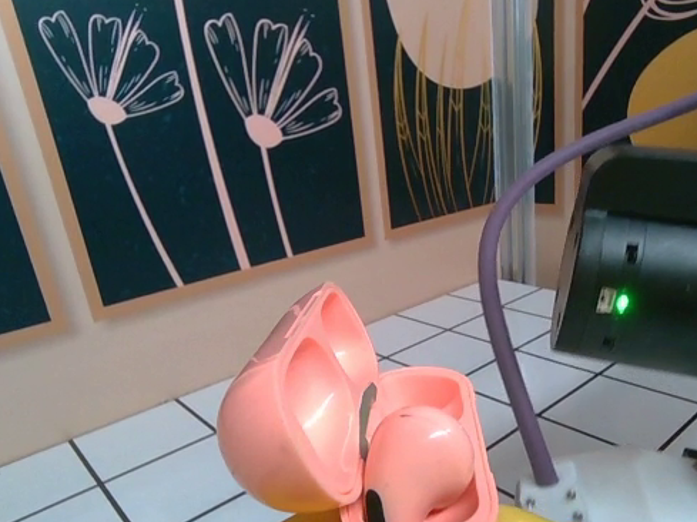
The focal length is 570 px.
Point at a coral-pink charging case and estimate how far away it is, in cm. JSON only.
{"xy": [288, 418], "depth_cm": 6.9}
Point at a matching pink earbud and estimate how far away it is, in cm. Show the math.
Location: (418, 471)
Endpoints: (365, 469), (472, 469)
Size in the image = 472 − 365 = 107 px
Physical size ≈ 1.5 cm
Distance = focal length × physical size / size in the image = 570 × 1.5 / 107 = 8.0 cm
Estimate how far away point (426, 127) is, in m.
0.729
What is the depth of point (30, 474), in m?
0.465
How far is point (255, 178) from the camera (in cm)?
58.6
